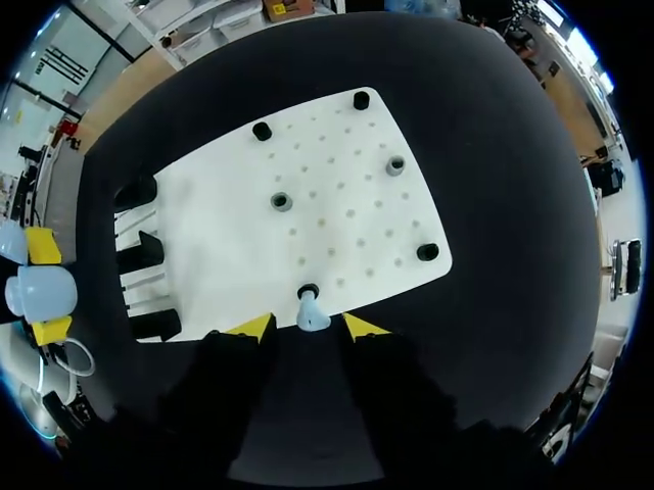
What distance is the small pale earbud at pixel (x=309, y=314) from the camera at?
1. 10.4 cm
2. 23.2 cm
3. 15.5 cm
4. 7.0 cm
1
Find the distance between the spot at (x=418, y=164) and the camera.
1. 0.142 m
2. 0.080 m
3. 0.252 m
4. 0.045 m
1
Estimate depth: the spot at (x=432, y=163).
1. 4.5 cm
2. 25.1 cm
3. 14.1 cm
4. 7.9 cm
3
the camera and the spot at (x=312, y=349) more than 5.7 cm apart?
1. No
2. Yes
2
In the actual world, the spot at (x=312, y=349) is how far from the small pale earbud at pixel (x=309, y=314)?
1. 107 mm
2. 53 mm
2
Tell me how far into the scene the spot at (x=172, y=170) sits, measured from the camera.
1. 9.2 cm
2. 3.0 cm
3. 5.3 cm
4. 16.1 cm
4
